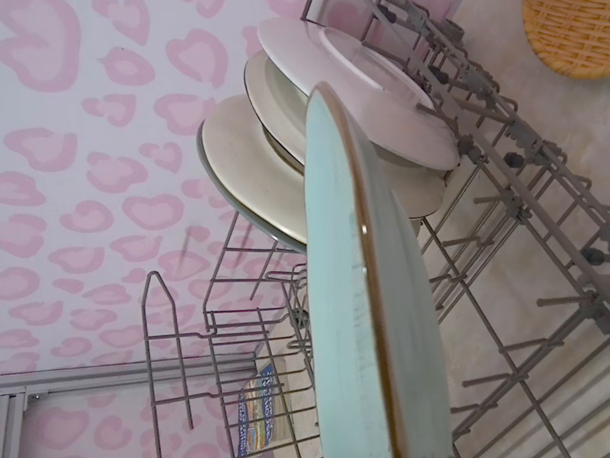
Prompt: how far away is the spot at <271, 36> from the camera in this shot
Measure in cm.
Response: ~33.8 centimetres.

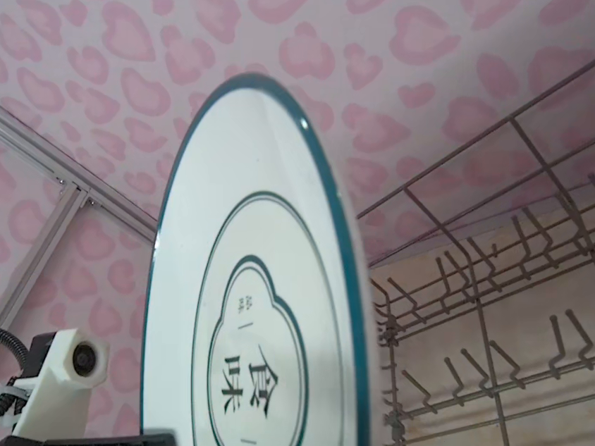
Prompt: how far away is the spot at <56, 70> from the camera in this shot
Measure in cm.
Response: ~65.2 centimetres.

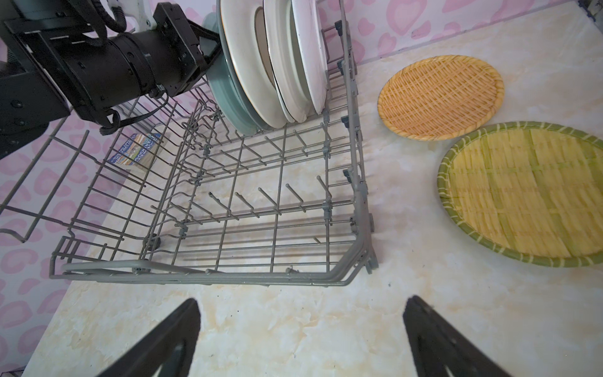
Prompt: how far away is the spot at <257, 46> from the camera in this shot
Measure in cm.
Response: ~30.8 centimetres.

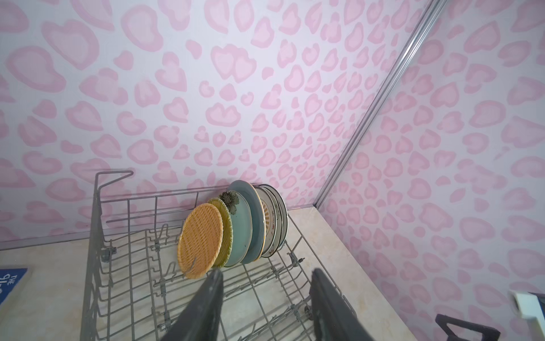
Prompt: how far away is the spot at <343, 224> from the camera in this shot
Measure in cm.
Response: ~93.6 centimetres.

